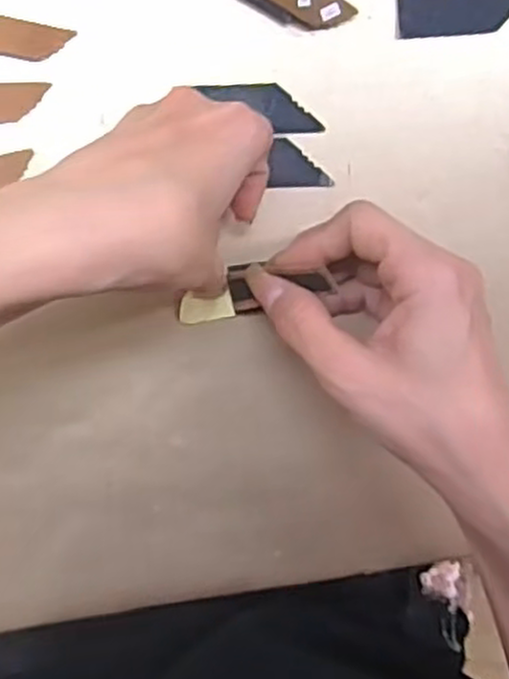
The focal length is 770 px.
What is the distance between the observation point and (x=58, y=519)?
13.91 inches

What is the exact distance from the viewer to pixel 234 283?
34.3 centimetres

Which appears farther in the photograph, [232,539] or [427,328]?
[232,539]

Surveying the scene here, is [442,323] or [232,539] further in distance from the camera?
[232,539]

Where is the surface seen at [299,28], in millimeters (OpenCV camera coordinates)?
(19, -137, 330)

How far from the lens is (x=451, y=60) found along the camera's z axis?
35.4cm

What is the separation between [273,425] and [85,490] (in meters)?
0.092

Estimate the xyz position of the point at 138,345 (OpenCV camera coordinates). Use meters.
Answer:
(-0.053, 0.002, 0.342)

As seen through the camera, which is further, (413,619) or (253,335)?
(413,619)

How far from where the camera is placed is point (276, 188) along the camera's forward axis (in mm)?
348

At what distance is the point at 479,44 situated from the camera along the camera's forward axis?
35.4 centimetres

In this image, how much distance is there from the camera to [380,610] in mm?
405

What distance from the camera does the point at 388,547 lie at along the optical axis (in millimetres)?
385

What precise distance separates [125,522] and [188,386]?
2.79 inches

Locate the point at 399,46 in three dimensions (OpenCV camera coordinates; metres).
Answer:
(0.064, -0.133, 0.346)

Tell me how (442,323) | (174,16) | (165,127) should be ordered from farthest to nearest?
(174,16), (442,323), (165,127)

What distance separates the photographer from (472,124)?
36.3 cm

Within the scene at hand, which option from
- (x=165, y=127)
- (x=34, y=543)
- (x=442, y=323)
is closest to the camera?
(x=165, y=127)

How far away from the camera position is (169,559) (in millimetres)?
366

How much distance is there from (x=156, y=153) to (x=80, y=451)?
0.161m

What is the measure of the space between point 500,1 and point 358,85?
7.5cm

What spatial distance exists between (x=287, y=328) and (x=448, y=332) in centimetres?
6.1

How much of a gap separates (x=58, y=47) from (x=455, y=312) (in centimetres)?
19.5
